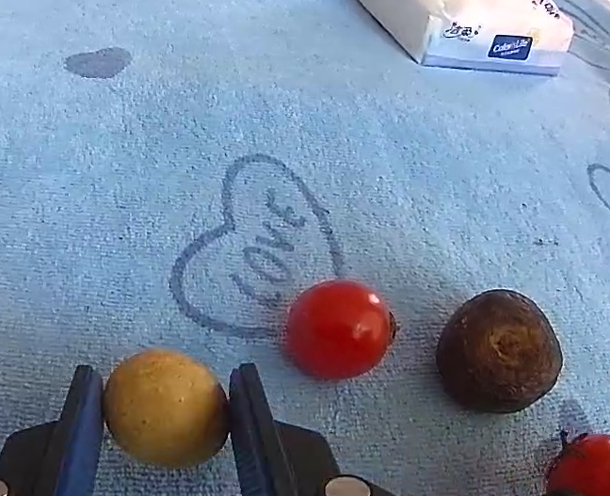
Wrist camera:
Operator: Find the depth of pixel <435, 52>.
Robot: 31.3 cm.
Operator: Using depth, how far is pixel <308, 371> from pixel <435, 52>?
Robot: 22.3 cm.
Operator: Please report the distance between the lens and pixel <569, 320>.
Robot: 20.8 cm.
Operator: Say how far pixel <569, 320> is from pixel <481, 36>.
Robot: 18.0 cm.
Operator: is pixel <92, 13> further away than 10 cm from cam
True or false?
Robot: True.
Operator: What's the range from the camera to pixel <481, 36>?
Robot: 31.2 cm.
